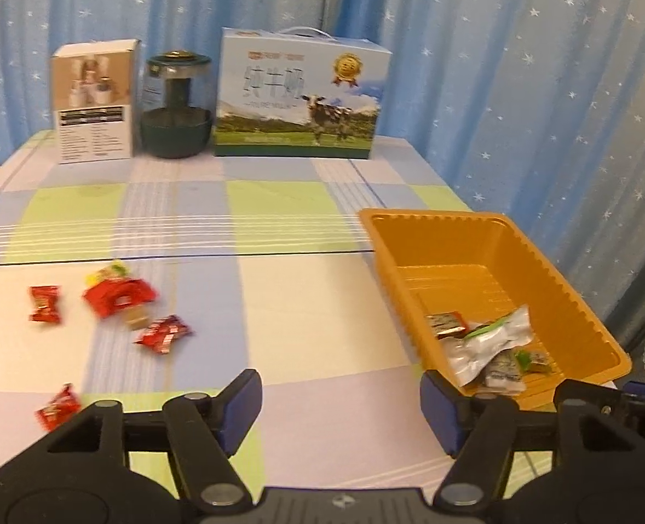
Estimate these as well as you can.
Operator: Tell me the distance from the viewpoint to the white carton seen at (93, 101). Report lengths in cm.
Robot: 53.1 cm
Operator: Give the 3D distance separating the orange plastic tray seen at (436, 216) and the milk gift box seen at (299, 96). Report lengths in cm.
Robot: 31.5 cm
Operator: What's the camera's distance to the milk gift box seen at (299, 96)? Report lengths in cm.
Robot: 62.3 cm
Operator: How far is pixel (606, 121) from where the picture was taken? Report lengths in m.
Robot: 0.832 m
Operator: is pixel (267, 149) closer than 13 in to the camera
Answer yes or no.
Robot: no
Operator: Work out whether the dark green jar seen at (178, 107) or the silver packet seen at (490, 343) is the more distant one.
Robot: the dark green jar
